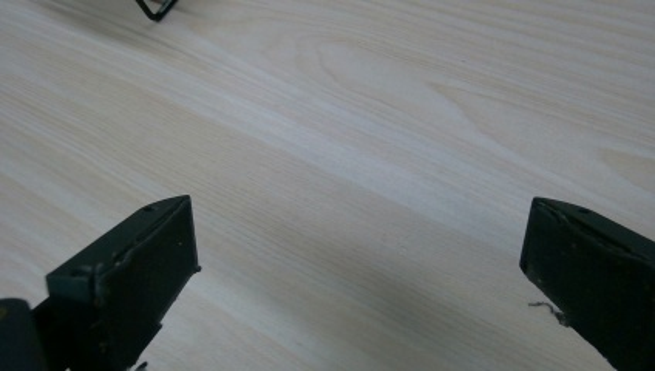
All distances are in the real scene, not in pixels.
The estimated distance from the spot at column 609, row 294 to the spot at column 532, row 334 is 8.6 cm.
The spot at column 48, row 78 lies at roughly 21.6 cm from the camera.
The camera is separated from the spot at column 580, row 286 by 7.1 cm.
Measured from the camera, the spot at column 526, row 115 is 16.9 cm away.
As far as I can tell, the spot at column 470, row 351 is 13.5 cm from the camera.
